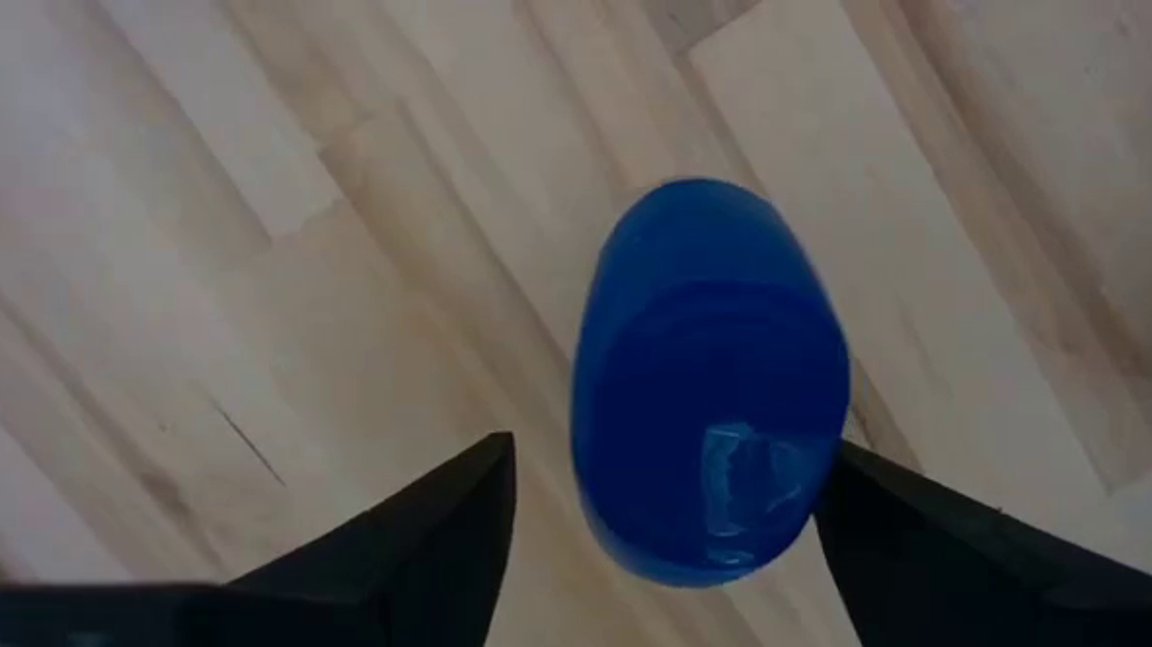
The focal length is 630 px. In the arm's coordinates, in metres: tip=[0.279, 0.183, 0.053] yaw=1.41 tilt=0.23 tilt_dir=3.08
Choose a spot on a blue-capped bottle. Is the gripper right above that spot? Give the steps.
Blue-capped bottle: pixel (712, 382)
Going straight down, the gripper lands at: (676, 466)
Error right in the image ≈ 0.003 m
Error up in the image ≈ 0.019 m
Image right, in the arm's axes = (cos(yaw), sin(yaw)) = (cos(1.41), sin(1.41)) = (0.160, 0.987)
Image up, in the arm's axes = (-sin(yaw), cos(yaw)) = (-0.987, 0.160)
Move = error right · image right + error up · image up = 0.003 · (0.160, 0.987) + 0.019 · (-0.987, 0.160) = (-0.018, 0.006) m
Target = tip + move = (0.279, 0.183) + (-0.018, 0.006) = (0.261, 0.189) m
Length of the move = √((-0.018)² + 0.006²) = 0.019 m
Lined up (within 0.02 m)? 0.019 < 0.02, so yes
